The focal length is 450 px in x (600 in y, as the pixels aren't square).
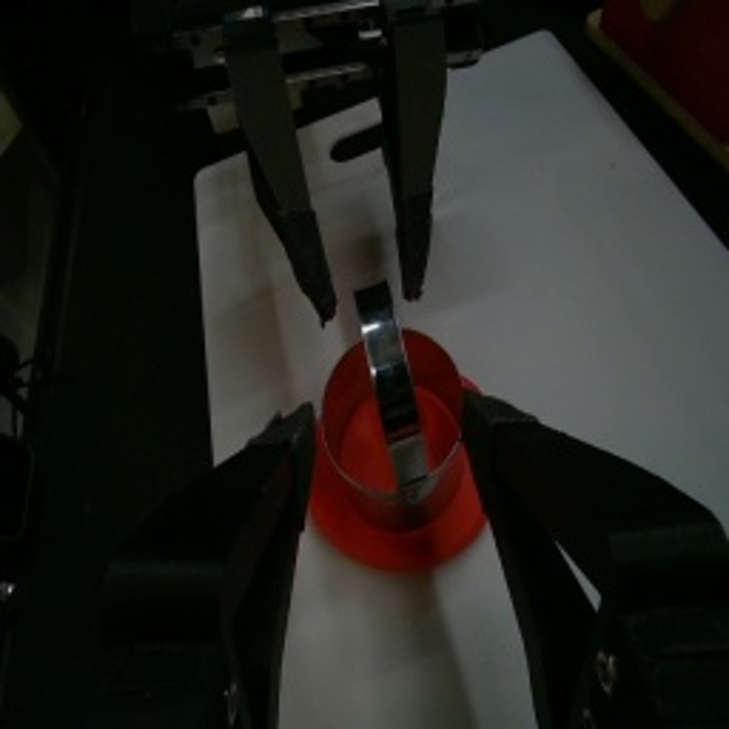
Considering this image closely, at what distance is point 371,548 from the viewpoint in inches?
6.98

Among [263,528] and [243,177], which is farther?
[243,177]

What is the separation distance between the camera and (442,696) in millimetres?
156

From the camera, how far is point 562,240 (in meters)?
0.237

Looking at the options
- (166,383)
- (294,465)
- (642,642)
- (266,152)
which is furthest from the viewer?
(166,383)

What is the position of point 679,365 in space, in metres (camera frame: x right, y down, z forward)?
(0.141, 0.000, 0.196)

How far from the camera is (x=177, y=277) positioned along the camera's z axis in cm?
27.3

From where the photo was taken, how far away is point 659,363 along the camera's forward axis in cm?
19.8

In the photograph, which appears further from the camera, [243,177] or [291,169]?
[243,177]

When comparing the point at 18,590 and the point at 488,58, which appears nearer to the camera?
the point at 18,590

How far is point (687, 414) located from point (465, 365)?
0.306ft

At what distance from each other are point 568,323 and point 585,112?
0.128 m

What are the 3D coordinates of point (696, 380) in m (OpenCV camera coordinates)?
(0.146, 0.005, 0.192)

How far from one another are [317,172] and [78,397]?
17.4 cm

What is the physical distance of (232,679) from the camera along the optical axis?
0.073 metres

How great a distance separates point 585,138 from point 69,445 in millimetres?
321

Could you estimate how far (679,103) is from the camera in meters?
0.256

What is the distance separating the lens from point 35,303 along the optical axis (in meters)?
0.283

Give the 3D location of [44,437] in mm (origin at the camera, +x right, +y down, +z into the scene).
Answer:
(-170, 29, 236)

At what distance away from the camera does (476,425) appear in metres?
0.128

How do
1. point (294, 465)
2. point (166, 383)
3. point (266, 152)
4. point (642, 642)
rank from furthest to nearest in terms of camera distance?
point (166, 383), point (266, 152), point (294, 465), point (642, 642)

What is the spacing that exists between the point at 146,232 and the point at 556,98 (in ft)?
0.914

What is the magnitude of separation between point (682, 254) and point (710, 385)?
2.28 inches
